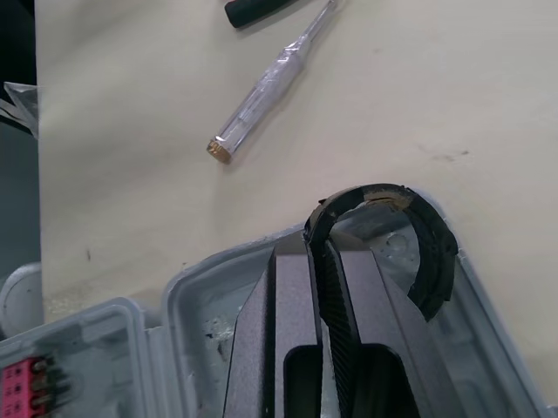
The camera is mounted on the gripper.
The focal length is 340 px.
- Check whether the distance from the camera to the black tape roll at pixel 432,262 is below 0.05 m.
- No.
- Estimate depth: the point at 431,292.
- 0.106 m.
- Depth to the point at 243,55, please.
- 0.217 m.
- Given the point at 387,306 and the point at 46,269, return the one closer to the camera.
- The point at 387,306.
